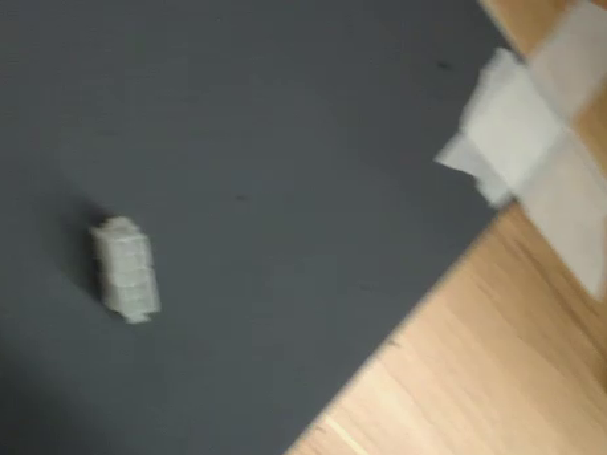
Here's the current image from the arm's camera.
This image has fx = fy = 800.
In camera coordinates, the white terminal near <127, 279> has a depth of 24 centimeters.
